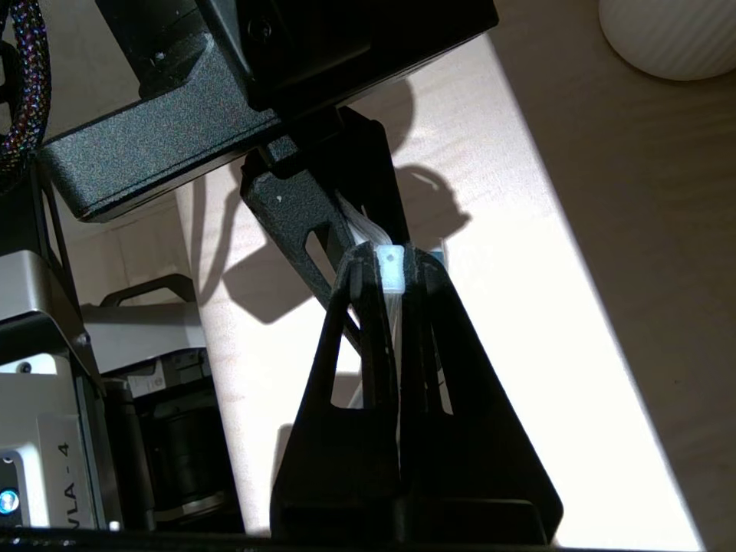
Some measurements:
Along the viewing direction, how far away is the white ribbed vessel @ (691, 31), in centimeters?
24.5 cm.
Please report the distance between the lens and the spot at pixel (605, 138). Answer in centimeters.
28.0 cm.
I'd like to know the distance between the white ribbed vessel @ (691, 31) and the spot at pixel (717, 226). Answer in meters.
0.098 m.
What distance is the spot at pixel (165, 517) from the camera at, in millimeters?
657 mm.
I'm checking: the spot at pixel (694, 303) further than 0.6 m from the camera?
No.
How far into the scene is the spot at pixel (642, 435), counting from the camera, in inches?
9.3 in.
